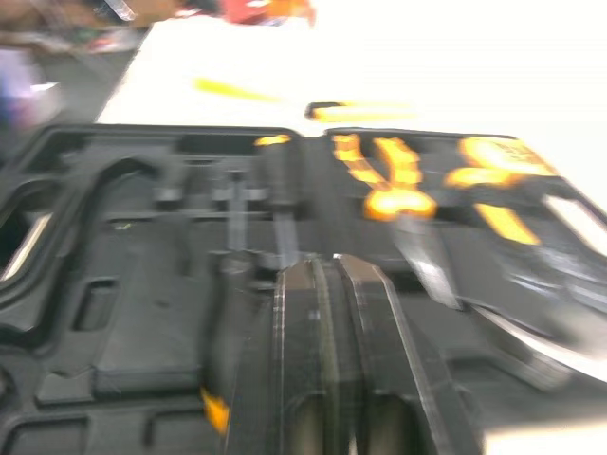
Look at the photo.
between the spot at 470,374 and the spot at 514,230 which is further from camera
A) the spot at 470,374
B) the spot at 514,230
B
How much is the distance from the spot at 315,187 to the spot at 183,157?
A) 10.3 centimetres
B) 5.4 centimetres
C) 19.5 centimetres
A
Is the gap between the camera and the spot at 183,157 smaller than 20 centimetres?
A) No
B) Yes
A
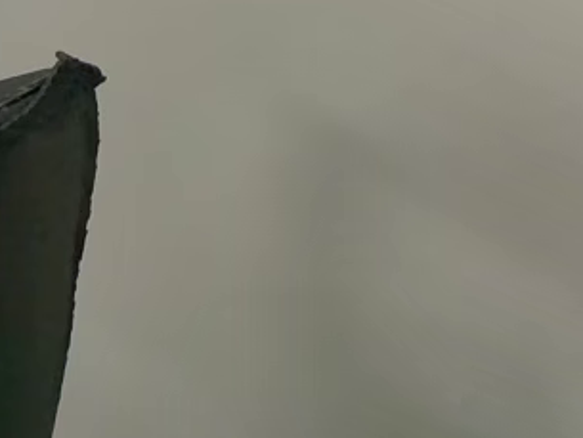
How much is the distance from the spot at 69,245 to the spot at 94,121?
2.0 centimetres
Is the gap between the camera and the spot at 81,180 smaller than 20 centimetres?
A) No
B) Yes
B
